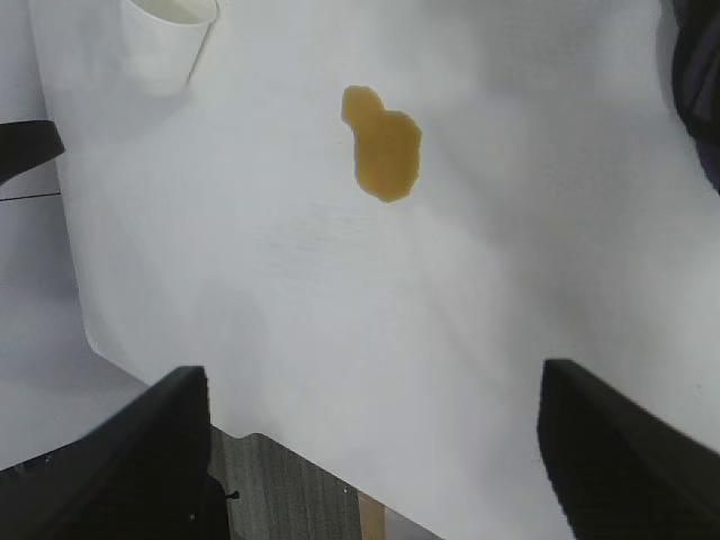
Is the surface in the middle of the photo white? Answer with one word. Yes
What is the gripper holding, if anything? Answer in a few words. Nothing, it is empty
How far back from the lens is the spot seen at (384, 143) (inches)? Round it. 14 in
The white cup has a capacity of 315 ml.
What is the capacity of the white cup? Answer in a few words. 315 ml
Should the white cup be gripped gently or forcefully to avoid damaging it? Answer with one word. Gently
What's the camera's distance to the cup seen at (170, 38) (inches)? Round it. 19 in
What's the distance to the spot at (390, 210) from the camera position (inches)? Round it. 14 in
